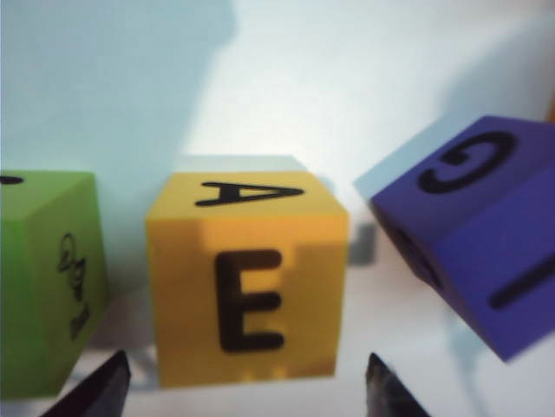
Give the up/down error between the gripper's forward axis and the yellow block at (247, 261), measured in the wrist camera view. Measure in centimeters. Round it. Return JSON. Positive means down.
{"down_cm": -2}
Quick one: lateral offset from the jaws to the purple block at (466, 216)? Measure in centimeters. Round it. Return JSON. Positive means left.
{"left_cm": -6}
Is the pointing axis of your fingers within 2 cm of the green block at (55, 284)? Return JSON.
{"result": false}
